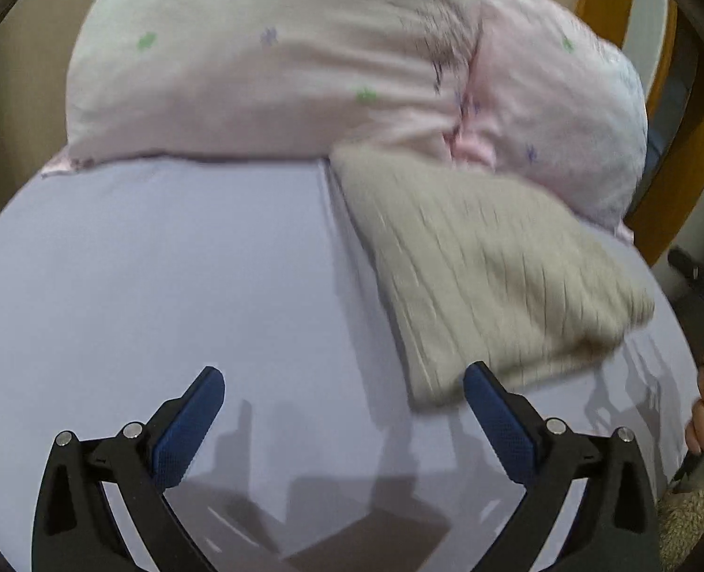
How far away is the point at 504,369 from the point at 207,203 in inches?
9.88

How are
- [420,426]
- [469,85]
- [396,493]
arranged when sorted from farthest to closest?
[469,85]
[420,426]
[396,493]

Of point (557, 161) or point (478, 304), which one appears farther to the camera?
point (557, 161)

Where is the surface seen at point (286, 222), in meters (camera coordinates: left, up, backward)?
(0.051, 0.050, -0.219)

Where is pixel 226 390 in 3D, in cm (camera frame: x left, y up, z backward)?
(6.4, -5.3, -13.1)

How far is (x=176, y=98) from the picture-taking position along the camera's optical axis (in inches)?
7.76

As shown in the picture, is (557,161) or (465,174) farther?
(557,161)

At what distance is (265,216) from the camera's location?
0.218 m

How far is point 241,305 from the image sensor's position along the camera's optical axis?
164 millimetres

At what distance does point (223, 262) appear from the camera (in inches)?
7.17

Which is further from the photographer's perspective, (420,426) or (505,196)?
(505,196)

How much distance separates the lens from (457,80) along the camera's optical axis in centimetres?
26.2

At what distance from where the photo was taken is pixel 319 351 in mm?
156

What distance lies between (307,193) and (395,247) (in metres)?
0.137

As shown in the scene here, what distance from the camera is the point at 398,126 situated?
0.876 feet

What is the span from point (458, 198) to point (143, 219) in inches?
9.54

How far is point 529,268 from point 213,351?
18.7 centimetres

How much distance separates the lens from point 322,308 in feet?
0.573

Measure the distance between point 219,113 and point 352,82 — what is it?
0.132 metres

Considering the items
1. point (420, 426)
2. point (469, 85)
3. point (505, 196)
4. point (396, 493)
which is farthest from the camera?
point (469, 85)

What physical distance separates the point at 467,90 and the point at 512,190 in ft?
0.628

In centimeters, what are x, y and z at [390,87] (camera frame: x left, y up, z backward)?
(-4.1, 20.2, -24.3)

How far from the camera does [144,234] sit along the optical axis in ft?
0.600
